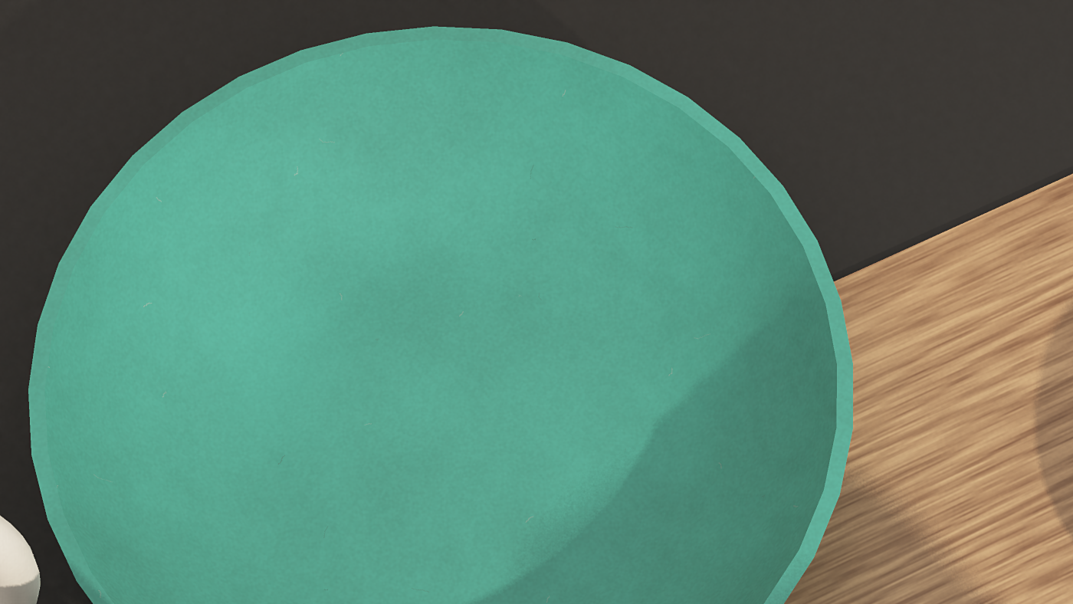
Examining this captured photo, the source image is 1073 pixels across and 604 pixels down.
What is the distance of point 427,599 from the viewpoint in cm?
55.5

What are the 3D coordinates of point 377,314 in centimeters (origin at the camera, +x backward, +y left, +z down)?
(-58.2, 3.1, 0.2)

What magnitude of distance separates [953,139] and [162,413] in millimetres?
172

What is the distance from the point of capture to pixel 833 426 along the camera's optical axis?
0.541 m

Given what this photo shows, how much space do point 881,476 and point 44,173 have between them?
7.10 inches

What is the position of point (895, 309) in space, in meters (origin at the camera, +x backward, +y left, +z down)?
(-0.587, -0.071, 0.001)

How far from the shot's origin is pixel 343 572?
0.557 meters

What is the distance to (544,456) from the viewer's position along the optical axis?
568 mm

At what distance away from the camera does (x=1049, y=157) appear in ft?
1.983

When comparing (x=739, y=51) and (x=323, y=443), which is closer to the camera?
(x=323, y=443)

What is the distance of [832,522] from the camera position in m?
0.566

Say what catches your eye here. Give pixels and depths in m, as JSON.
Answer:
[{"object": "bowl", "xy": [441, 343], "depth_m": 0.579}]

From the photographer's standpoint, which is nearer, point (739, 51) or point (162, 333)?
point (162, 333)

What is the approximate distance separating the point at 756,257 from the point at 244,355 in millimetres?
102

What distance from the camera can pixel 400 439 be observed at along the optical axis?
569mm

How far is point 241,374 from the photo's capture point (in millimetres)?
575
